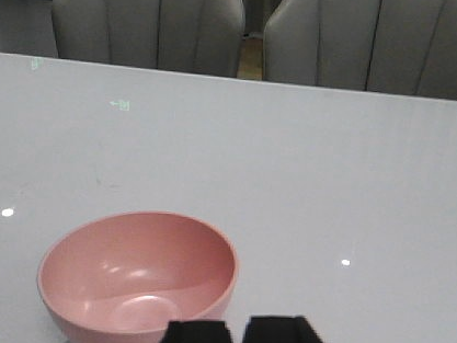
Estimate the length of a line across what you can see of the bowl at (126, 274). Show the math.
True span ≈ 13.2 cm
Edge pixels: (60, 327), (217, 230)
Span in the image = sqrt((217 - 60)^2 + (327 - 230)^2) = 185 px
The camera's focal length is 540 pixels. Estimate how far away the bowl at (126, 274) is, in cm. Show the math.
Depth = focal length * true span / span in the image = 540 * 13.2 / 185 = 38.5 cm
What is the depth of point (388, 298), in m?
0.436
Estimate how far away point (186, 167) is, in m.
0.622
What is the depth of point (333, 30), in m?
1.219
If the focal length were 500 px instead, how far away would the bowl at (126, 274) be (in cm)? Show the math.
Depth = focal length * true span / span in the image = 500 * 13.2 / 185 = 35.7 cm
